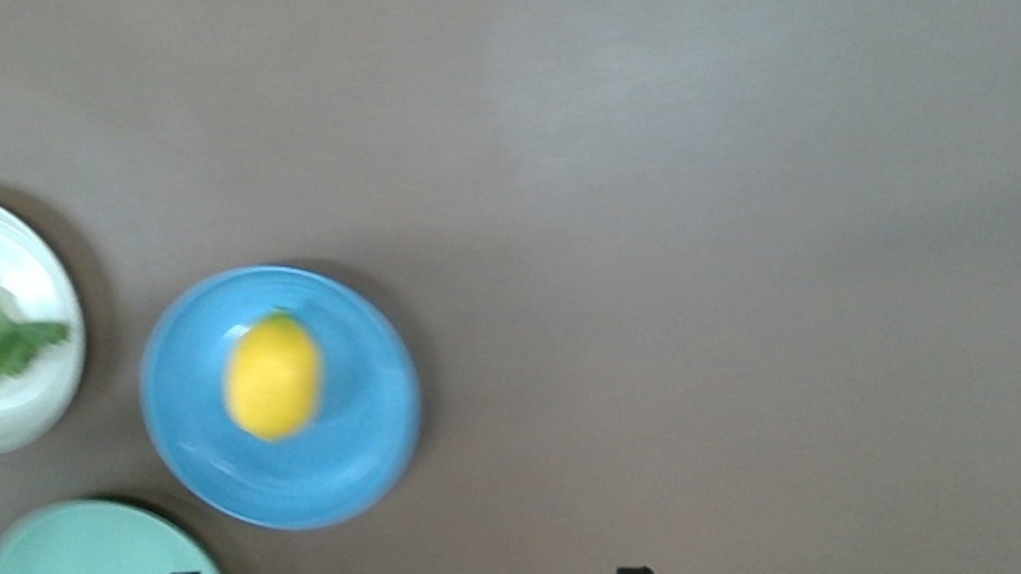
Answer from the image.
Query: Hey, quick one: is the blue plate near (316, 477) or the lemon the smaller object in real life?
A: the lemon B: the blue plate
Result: A
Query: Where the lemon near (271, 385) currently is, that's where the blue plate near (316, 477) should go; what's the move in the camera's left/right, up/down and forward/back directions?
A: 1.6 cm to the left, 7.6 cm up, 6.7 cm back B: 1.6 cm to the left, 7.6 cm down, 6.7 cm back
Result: A
